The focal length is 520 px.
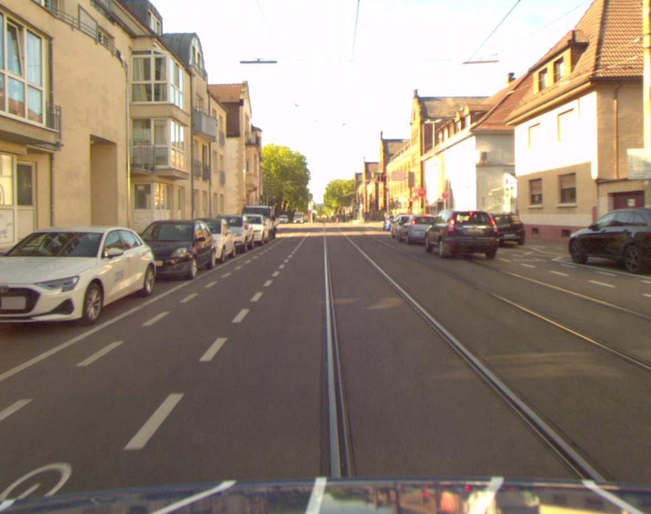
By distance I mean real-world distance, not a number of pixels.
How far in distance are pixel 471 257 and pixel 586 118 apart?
9031 mm

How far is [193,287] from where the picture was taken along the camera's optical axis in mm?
12300

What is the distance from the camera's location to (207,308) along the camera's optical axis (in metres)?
9.48

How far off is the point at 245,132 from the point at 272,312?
1480 inches

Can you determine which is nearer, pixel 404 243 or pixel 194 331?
pixel 194 331

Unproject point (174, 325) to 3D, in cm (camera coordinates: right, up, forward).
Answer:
(-235, -104, 817)

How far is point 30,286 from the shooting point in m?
6.94

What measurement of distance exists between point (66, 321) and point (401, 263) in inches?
442

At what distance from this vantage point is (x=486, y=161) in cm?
3869

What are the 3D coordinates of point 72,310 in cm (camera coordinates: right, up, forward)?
(-345, -71, 714)

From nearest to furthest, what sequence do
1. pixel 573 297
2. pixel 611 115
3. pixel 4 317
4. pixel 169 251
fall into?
pixel 4 317, pixel 573 297, pixel 169 251, pixel 611 115

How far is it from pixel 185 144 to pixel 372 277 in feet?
45.8

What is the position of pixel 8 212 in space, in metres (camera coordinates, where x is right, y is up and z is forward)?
(-7.19, 1.03, 11.72)

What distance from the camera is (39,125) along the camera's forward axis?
38.0ft

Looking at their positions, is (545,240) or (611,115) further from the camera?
(545,240)

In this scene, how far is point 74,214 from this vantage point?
15014mm

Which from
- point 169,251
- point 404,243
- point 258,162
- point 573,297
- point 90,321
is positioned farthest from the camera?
point 258,162

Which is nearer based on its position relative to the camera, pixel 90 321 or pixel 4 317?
pixel 4 317

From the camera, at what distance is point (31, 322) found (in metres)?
6.80

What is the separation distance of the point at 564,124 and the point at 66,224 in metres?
21.8

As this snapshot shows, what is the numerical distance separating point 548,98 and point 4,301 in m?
24.7

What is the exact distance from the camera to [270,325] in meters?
8.03

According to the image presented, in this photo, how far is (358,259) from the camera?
18.3 metres
